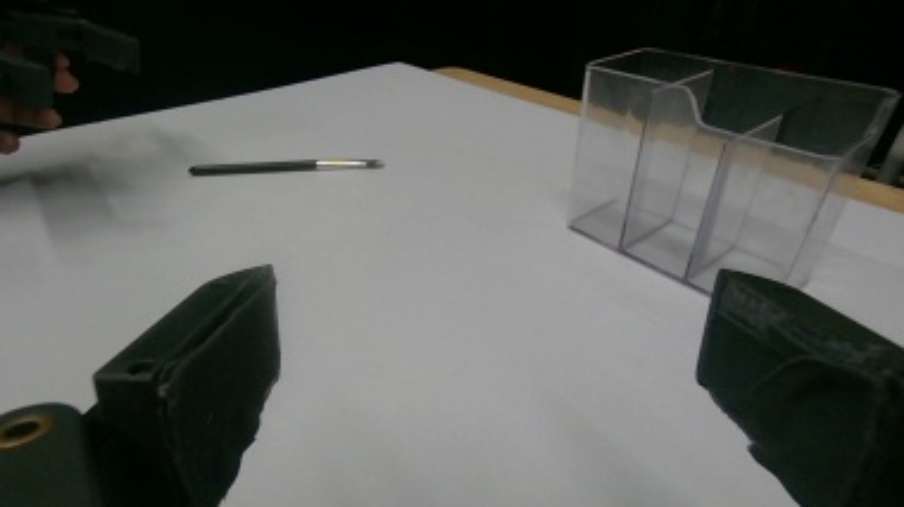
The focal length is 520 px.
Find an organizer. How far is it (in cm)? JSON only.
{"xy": [726, 146], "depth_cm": 23.4}
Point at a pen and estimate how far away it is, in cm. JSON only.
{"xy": [319, 163], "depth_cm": 42.2}
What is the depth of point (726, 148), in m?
0.235
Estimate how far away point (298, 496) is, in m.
0.186
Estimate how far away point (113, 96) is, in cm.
83.2
